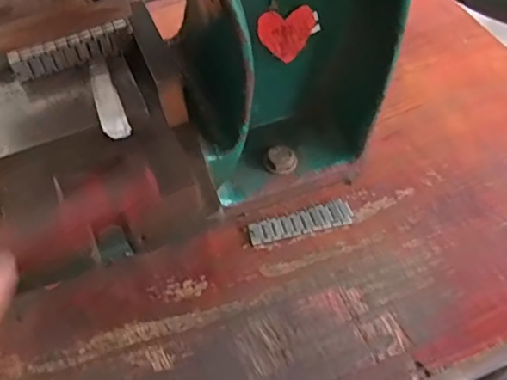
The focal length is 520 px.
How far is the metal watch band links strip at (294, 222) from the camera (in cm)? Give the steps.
Edge pixels: (248, 236), (352, 210)
Actual span ≈ 7.7 cm
Span in pixels = √((352 − 248)² + (236 − 210)²) = 107 px
Distance = focal length × actual span / span in pixels = 520 × 7.7 / 107 = 37.4 cm
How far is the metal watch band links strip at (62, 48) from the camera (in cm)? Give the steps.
Edge pixels: (10, 68), (132, 31)
Actual span ≈ 7.9 cm
Span in pixels = √((132 − 10)² + (68 − 31)²) = 127 px
Distance = focal length × actual span / span in pixels = 520 × 7.9 / 127 = 32.3 cm
